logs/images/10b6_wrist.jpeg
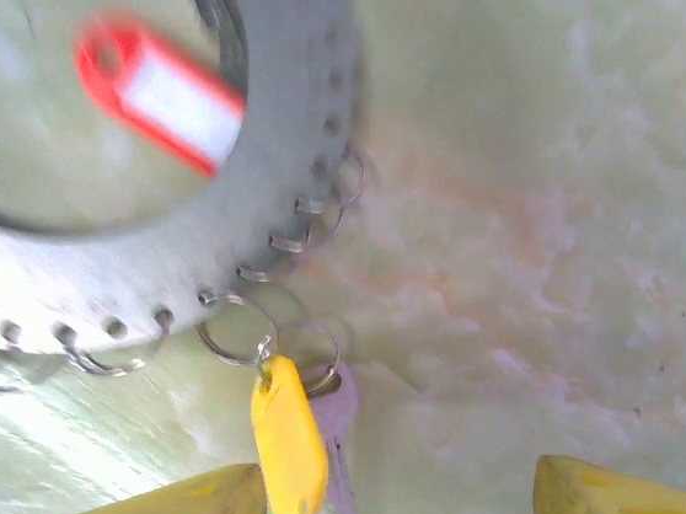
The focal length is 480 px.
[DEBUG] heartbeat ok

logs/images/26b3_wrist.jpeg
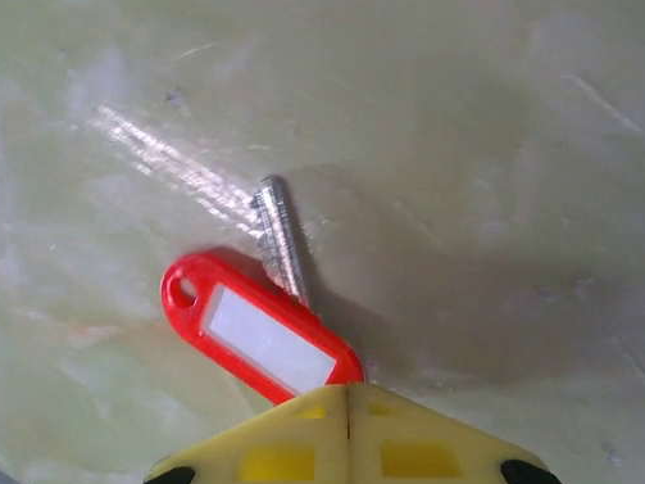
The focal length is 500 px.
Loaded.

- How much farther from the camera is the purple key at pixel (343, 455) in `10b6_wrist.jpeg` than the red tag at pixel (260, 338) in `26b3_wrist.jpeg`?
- 4.3 cm.
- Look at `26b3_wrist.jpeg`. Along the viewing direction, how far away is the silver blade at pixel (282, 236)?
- 10.3 cm.
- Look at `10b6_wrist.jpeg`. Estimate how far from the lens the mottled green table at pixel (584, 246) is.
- 16.8 cm.
